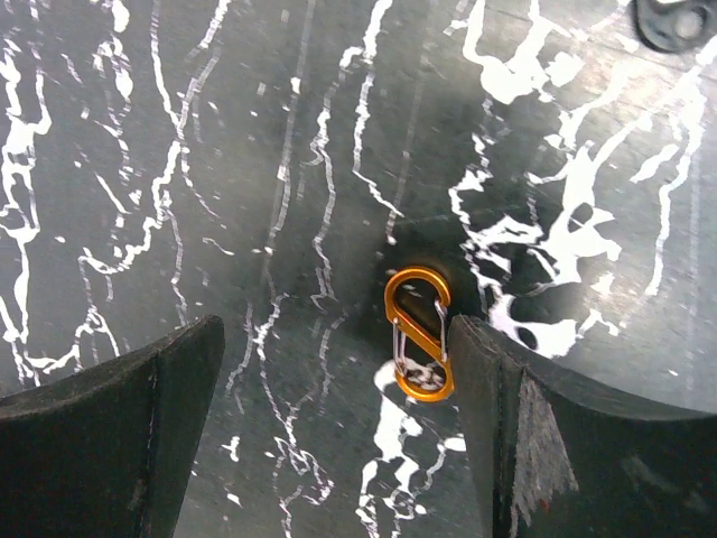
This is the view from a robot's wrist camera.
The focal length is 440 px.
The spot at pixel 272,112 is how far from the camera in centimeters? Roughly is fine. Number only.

15

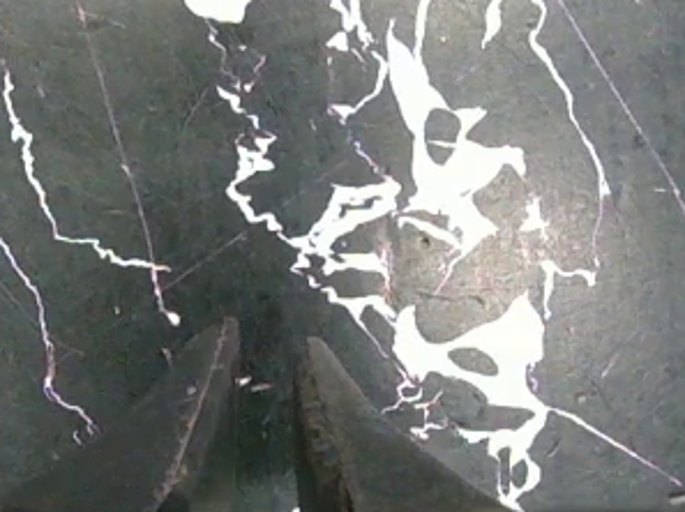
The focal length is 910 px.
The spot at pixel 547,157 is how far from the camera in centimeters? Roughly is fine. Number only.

16

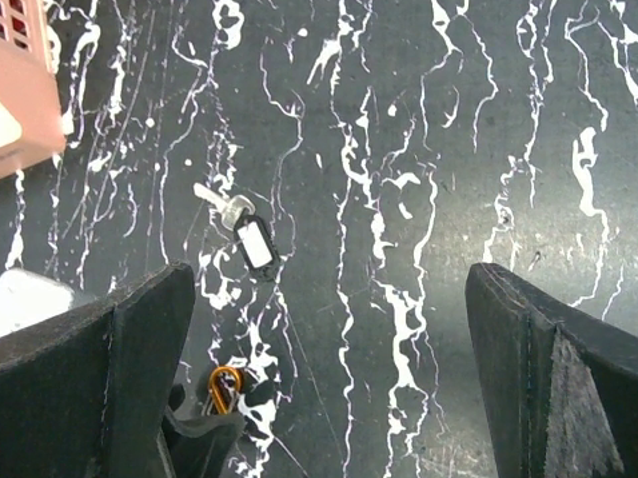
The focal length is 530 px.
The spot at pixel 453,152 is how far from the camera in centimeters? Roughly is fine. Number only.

33

